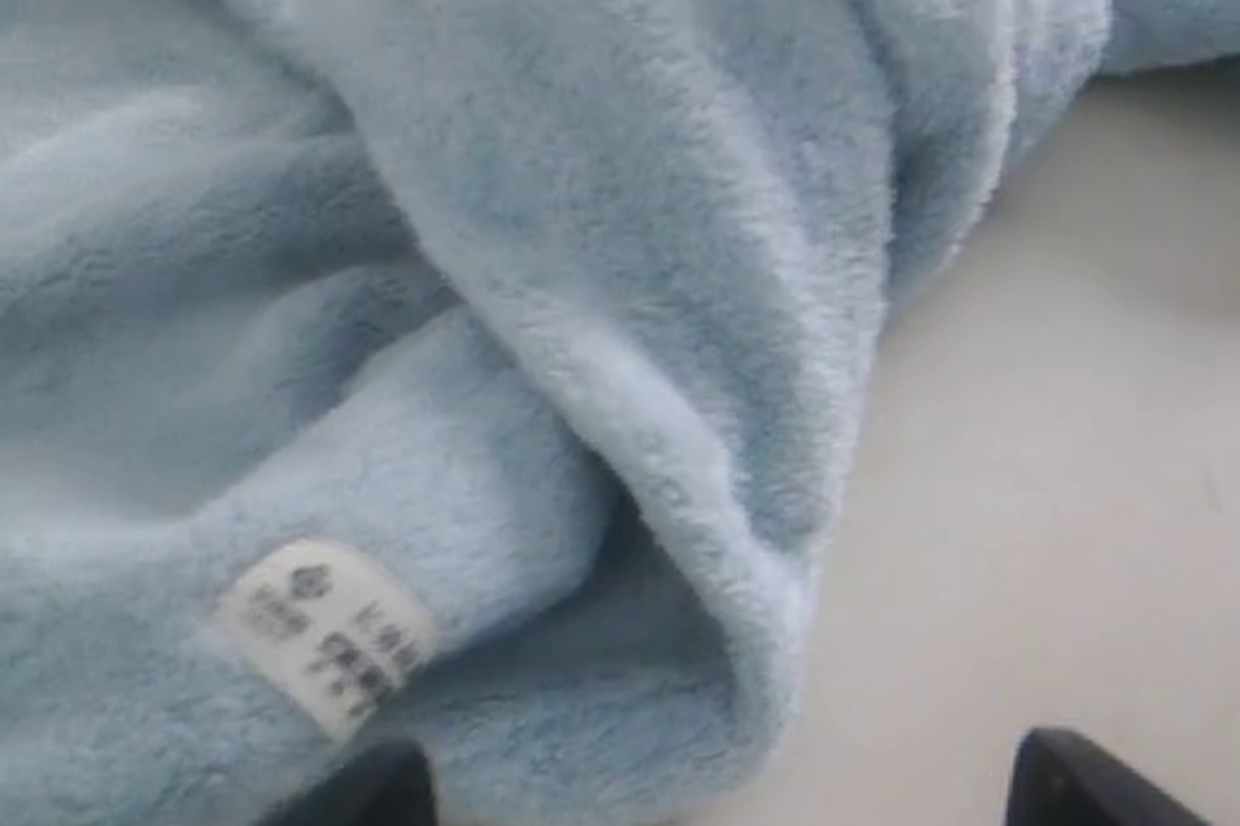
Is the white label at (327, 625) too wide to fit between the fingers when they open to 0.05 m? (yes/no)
no

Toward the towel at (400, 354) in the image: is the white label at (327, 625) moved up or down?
up

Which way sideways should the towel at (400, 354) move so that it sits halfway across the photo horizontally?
right

